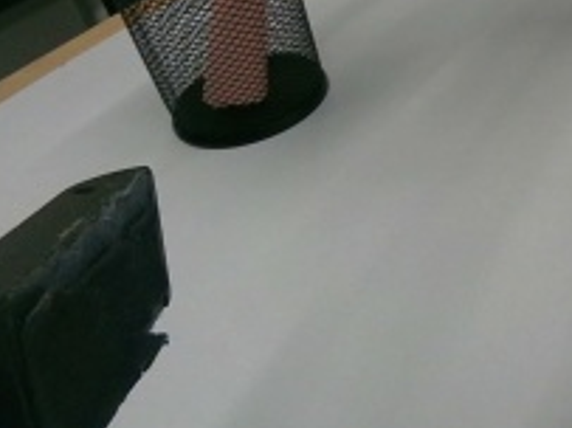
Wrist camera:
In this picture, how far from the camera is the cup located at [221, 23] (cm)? 26.9 cm
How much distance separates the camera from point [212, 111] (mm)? 295 mm
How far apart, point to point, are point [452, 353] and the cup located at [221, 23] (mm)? 172 mm
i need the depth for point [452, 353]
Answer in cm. 17.5 cm
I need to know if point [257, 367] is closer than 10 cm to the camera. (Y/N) N
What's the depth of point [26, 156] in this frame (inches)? 14.2 in
